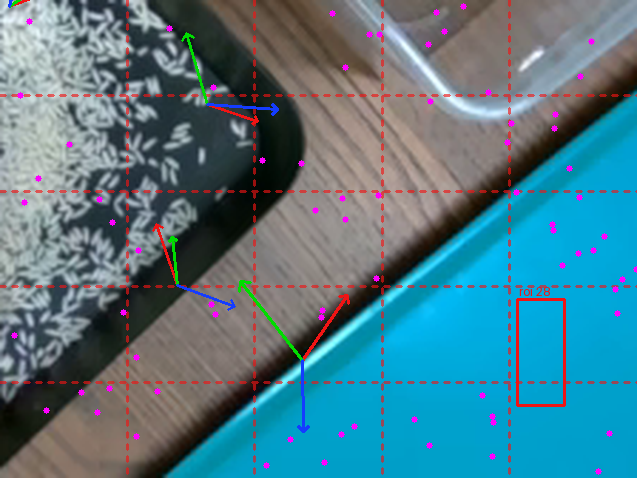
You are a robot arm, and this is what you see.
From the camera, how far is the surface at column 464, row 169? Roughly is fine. 37 cm
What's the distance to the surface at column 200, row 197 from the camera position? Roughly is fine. 35 cm
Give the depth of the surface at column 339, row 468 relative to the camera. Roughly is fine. 38 cm
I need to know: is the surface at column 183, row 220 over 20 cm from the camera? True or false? true
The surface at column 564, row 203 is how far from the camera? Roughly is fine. 38 cm
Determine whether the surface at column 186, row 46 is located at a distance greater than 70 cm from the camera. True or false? false
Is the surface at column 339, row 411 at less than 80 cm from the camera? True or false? true
